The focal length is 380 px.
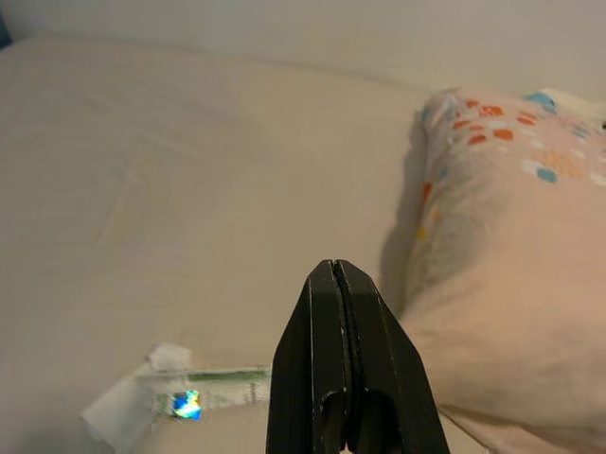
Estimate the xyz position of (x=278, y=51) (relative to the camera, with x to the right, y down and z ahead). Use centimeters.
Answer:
(-5.6, -39.4, 89.6)

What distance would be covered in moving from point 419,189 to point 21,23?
941 millimetres

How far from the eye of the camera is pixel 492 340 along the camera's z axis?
316 mm

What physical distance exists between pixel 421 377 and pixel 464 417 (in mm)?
361

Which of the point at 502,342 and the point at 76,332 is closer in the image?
the point at 502,342

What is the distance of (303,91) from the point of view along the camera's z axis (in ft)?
2.715

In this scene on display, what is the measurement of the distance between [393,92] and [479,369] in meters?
0.690

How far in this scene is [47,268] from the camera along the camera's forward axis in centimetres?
48.2

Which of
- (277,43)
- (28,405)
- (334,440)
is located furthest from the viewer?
(277,43)

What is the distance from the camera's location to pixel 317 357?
7.2cm

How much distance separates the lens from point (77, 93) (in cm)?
78.0

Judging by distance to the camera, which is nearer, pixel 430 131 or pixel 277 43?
pixel 430 131

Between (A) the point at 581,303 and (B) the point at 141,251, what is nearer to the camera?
(A) the point at 581,303

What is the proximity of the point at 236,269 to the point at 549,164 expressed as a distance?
1.287ft

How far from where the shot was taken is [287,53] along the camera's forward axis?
0.898 meters

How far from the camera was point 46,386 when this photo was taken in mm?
388

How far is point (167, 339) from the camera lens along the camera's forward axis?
0.422m

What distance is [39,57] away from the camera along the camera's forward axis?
0.836m

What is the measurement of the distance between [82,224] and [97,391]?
0.242 metres

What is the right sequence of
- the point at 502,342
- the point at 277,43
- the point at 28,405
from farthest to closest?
1. the point at 277,43
2. the point at 28,405
3. the point at 502,342

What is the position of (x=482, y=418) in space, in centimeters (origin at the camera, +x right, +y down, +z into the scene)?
(16.9, 18.6, 36.2)

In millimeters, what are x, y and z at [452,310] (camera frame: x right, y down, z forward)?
(128, 77, 330)
